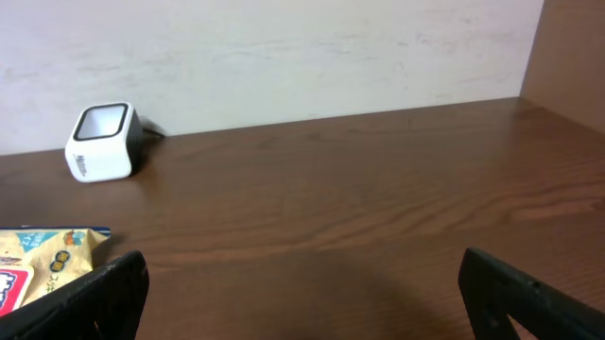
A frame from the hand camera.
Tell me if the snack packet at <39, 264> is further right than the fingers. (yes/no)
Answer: No
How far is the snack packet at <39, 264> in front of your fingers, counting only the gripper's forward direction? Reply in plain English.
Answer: The remaining forward travel before the fingers are even with the snack packet at <39, 264> is 13.9 centimeters.
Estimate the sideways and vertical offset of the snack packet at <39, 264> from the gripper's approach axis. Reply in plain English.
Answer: The in-plane displacement from the gripper axis to the snack packet at <39, 264> amounts to 23.5 centimeters to the left and 12.1 centimeters down.
